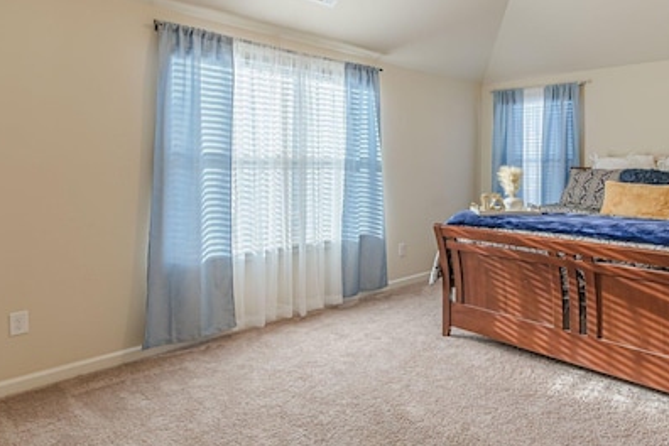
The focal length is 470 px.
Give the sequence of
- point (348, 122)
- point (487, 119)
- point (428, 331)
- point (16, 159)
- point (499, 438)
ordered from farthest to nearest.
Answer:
point (487, 119), point (348, 122), point (428, 331), point (16, 159), point (499, 438)

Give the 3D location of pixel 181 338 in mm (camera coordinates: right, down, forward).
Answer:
(-921, 701, 3256)

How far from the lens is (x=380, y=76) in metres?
4.21

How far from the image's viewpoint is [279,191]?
361 cm

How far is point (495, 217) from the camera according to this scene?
2915mm

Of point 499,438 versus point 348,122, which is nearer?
point 499,438

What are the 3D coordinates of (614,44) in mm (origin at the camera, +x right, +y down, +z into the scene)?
(2538, -1612, 3727)

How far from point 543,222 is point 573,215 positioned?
21.4 inches

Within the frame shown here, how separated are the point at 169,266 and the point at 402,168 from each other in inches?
90.0

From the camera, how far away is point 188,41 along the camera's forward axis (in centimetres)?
308

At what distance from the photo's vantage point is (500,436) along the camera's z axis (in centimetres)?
205

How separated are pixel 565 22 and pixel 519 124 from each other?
1258mm

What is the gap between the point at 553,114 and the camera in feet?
14.6

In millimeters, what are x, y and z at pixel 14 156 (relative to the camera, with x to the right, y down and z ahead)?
(-1631, -375, 2722)

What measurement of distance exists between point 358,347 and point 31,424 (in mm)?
1662

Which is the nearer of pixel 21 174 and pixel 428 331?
pixel 21 174

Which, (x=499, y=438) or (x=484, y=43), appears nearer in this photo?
(x=499, y=438)

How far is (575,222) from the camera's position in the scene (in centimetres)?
259

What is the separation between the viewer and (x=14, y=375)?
2851 mm

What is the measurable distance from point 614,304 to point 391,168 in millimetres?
2479

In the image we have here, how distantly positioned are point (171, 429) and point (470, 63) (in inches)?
158

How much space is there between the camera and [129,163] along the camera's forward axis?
3.05 metres

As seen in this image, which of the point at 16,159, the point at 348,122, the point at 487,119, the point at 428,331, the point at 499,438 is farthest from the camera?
the point at 487,119
